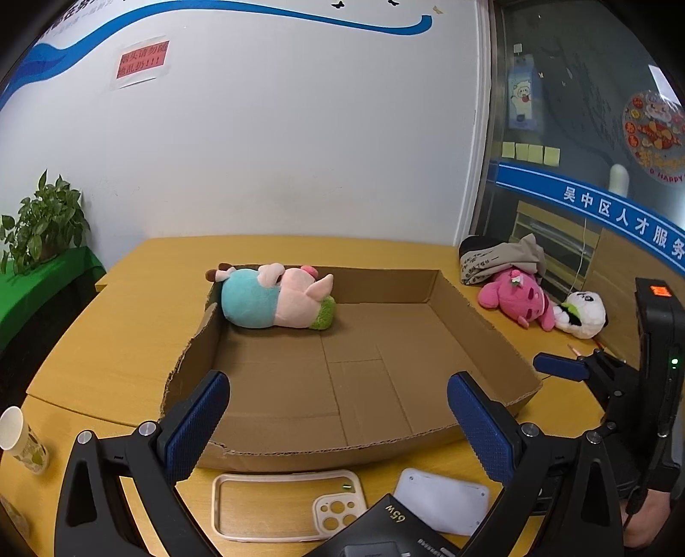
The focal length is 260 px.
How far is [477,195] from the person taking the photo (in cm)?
101.3

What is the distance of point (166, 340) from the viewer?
37.5 centimetres

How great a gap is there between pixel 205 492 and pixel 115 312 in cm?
43.5

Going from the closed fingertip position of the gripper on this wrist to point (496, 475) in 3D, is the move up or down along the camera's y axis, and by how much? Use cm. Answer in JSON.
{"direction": "down", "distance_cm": 2.2}

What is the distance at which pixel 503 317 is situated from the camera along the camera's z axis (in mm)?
580

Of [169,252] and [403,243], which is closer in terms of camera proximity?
[169,252]

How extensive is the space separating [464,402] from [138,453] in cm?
11.7

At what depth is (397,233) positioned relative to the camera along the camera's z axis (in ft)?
3.474

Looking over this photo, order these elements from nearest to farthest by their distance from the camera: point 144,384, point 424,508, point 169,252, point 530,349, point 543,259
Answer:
1. point 424,508
2. point 144,384
3. point 530,349
4. point 543,259
5. point 169,252

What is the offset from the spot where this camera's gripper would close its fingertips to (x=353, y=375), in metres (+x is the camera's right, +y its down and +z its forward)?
(0.022, 0.080, 0.238)

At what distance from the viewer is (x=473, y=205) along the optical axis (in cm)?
103.7

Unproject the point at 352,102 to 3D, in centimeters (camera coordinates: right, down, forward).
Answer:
(5.2, -68.9, 75.8)

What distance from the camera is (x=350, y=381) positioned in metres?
0.357

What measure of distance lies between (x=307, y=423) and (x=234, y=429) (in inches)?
3.45

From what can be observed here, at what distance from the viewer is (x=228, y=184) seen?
0.815 metres

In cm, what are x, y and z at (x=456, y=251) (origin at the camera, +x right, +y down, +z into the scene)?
(50.8, -19.1, 104.8)

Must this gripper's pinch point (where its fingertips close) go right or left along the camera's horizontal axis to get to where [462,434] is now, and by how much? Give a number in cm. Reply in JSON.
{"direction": "right", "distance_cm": 14.5}

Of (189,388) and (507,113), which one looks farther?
(507,113)

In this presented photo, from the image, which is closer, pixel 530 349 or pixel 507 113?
pixel 530 349

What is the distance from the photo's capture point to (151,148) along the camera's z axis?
662 millimetres

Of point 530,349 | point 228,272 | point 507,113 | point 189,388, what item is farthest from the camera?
point 507,113

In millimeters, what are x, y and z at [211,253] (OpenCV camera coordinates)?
(-390, -130, 733)

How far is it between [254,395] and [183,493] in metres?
0.161

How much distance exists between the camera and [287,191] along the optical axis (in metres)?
0.880

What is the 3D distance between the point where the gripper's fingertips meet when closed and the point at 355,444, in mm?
193

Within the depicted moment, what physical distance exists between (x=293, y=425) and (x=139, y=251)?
820mm

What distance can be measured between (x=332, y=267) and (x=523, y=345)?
45.8cm
